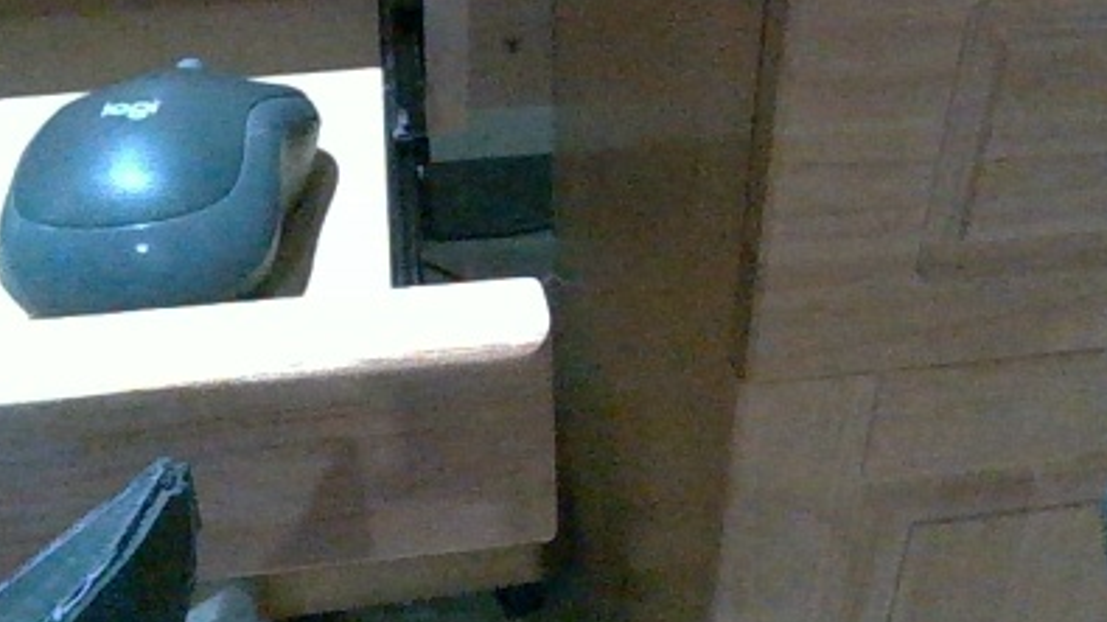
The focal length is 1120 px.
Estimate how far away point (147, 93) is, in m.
0.233
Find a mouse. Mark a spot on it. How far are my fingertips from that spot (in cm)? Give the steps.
Where the fingertips would meet: at (637, 504), depth ≈ 10.0 cm
Mouse: at (158, 186), depth ≈ 21.0 cm
Ahead = object depth - fingertip depth = 21.0 - 10.0 = 11.0 cm
Right of the fingertips ≈ -8.2 cm
Down from the fingertips ≈ -3.5 cm
Distance = sqrt(ahead^2 + right^2 + down^2) = sqrt(11.0^2 + (-8.2)^2 + (-3.5)^2) = 14.2 cm
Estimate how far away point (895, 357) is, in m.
0.445
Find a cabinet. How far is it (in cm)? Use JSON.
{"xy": [1055, 385], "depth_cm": 46.8}
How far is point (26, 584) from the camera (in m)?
0.082
